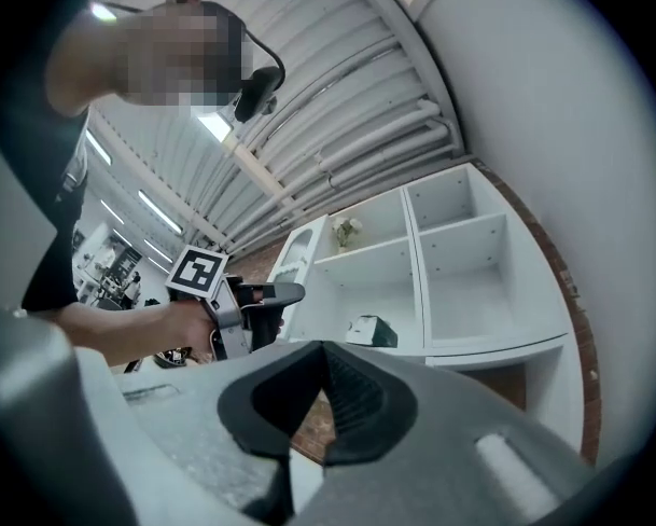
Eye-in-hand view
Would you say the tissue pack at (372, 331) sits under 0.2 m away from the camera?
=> no
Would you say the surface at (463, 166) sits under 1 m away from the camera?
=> yes
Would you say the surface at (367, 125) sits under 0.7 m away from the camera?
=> no
